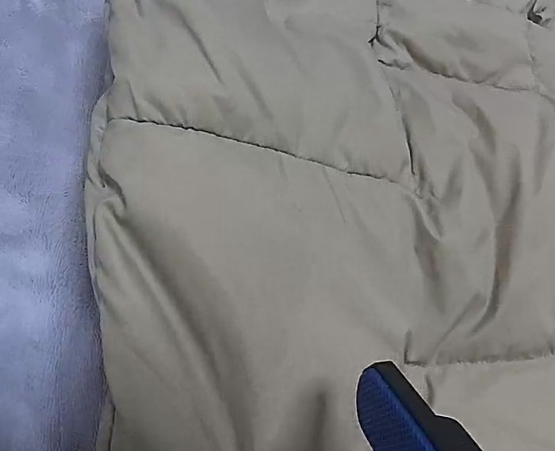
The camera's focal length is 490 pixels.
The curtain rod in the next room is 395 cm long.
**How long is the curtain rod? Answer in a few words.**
395 cm

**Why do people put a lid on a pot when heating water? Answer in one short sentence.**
A lid keeps the heat in, so the water boils faster.

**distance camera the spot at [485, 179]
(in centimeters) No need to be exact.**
approx. 17 cm

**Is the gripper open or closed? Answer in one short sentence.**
I can't tell, because only one blue and black finger tip is in view.

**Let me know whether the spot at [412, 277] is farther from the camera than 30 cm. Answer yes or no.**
no

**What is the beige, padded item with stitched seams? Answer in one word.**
Jacket

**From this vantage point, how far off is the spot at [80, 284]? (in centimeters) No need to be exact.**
approx. 18 cm

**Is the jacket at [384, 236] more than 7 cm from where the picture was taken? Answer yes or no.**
yes

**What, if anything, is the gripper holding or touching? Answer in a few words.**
Nothing that can be clearly seen

